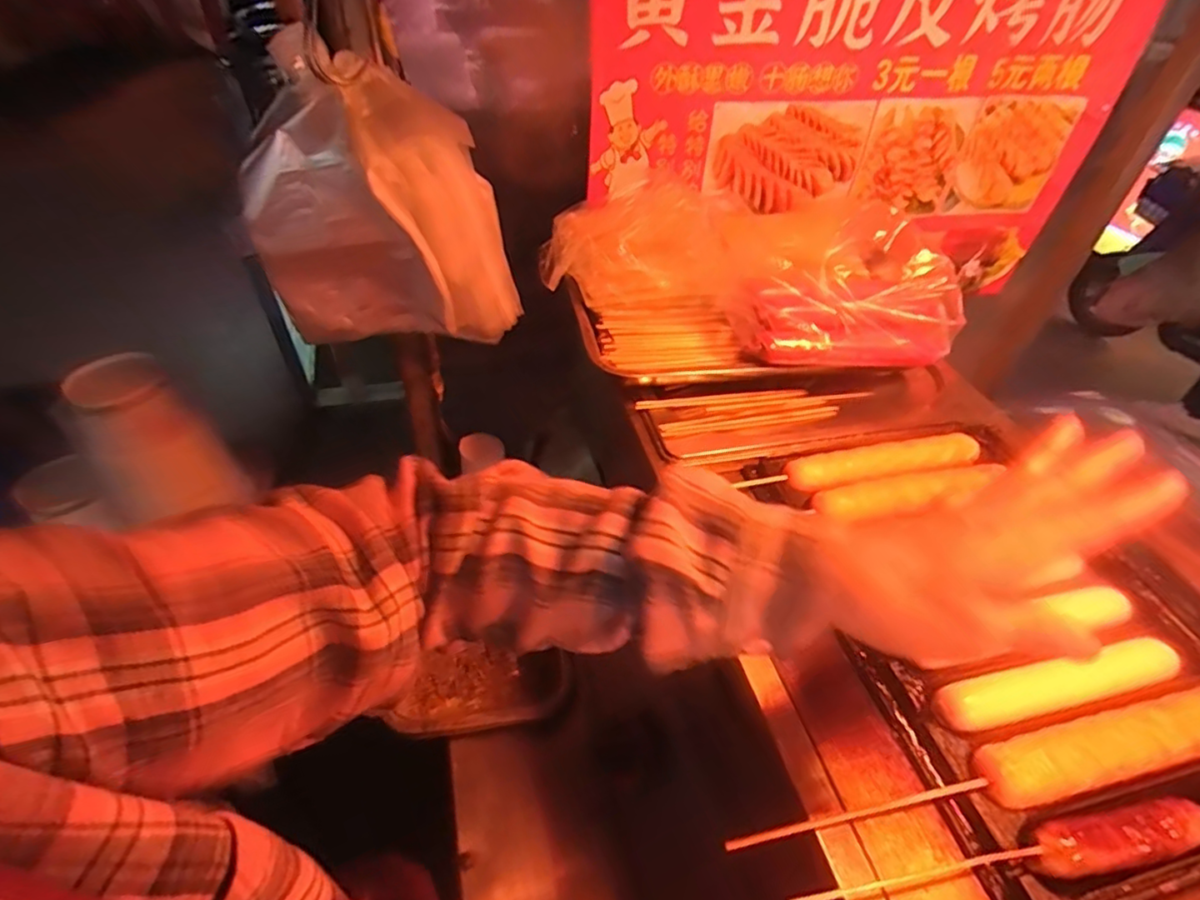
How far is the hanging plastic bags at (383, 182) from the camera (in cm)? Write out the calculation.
Edge pixels: (345, 54), (345, 342)
True span ≈ 23.8 cm
Apparent span = 342 − 54 = 288 px
Focal length ≈ 600 px
Depth = focal length × true span ÷ apparent span = 600 × 23.8 ÷ 288 = 49.6 cm
